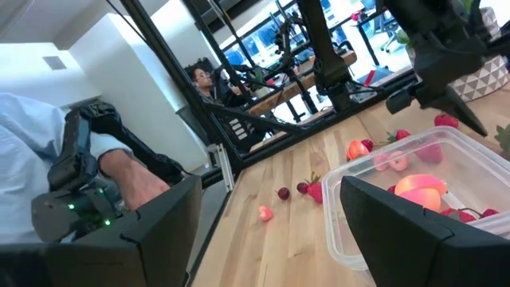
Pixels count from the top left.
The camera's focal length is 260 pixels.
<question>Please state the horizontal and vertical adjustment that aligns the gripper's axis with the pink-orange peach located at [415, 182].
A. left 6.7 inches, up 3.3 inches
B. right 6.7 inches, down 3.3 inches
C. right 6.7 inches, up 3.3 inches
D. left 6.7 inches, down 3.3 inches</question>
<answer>B</answer>
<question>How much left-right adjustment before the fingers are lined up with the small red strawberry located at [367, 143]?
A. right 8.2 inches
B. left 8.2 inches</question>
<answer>A</answer>
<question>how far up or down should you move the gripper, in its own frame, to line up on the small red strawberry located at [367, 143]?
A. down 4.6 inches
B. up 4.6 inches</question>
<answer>A</answer>
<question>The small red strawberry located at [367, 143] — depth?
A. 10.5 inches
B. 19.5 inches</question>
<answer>B</answer>
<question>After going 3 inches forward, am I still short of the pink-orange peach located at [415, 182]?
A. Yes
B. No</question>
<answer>A</answer>
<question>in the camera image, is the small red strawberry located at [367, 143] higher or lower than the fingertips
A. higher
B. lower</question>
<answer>A</answer>
